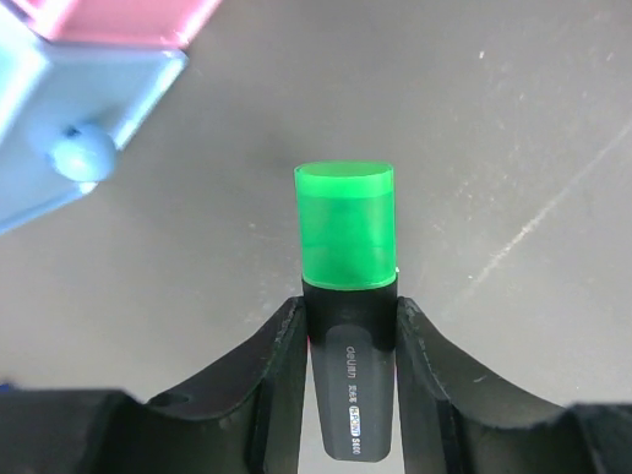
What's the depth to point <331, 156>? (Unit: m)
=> Looks like 0.186 m.
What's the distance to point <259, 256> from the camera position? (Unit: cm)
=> Around 20.3 cm.
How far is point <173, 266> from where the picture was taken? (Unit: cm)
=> Looks like 20.9 cm.
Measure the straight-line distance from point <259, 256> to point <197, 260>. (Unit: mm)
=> I get 27 mm.
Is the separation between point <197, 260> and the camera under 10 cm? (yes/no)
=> no
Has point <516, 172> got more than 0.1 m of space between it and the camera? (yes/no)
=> yes
